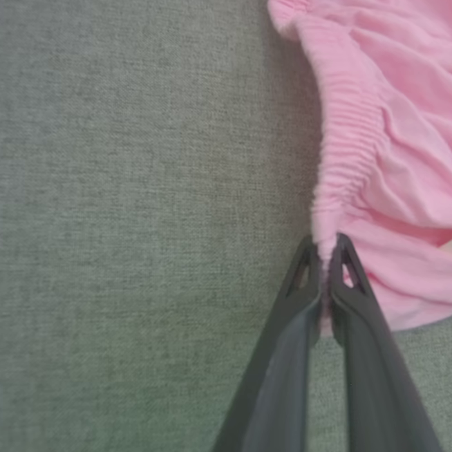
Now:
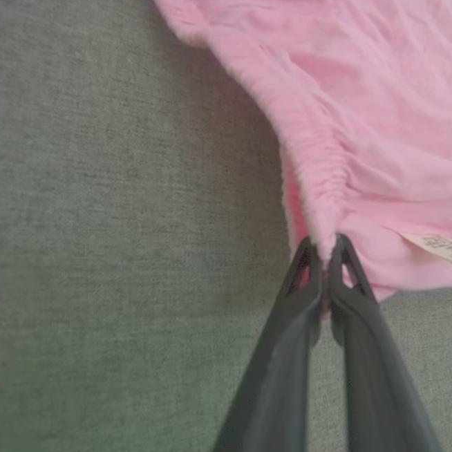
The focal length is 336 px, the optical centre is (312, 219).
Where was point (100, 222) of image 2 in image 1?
[145, 109]
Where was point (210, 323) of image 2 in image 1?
[244, 201]
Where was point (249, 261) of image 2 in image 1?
[283, 150]
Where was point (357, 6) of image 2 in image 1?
out of view
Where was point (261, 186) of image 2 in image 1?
[295, 84]
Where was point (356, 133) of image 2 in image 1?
[392, 21]
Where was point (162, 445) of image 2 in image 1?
[197, 305]
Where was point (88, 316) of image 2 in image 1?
[133, 183]
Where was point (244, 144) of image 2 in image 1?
[277, 48]
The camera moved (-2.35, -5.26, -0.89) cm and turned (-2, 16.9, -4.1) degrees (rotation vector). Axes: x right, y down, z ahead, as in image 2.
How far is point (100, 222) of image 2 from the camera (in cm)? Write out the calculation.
Same point in image 1: (145, 109)
Lens distortion: small
Without the rotation = (145, 109) rotated by (2, -16.9, 4.1) degrees = (3, 50)
Shift in y = 50 − 222 = -172 px
Pixels from centre = 50 − 219 = -169 px
Depth = (focal length × move down − pixels from centre × move ahead) / shift = (336 × (-5.26) − (-169) × (-0.89)) / (-172) = (-1767.36 − 150.41) / (-172) = -1917.77 / (-172) = 11.1 cm
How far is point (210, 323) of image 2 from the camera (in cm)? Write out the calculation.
Same point in image 1: (244, 201)
Lens distortion: small
Without the rotation = (244, 201) rotated by (2, -16.9, 4.1) degrees = (133, 177)
Shift in y = 177 − 323 = -146 px
Pixels from centre = 177 − 219 = -42 px
Depth = (focal length × move down − pixels from centre × move ahead) / shift = (336 × (-5.26) − (-42) × (-0.89)) / (-146) = (-1767.36 − 37.38) / (-146) = -1804.74 / (-146) = 12.4 cm
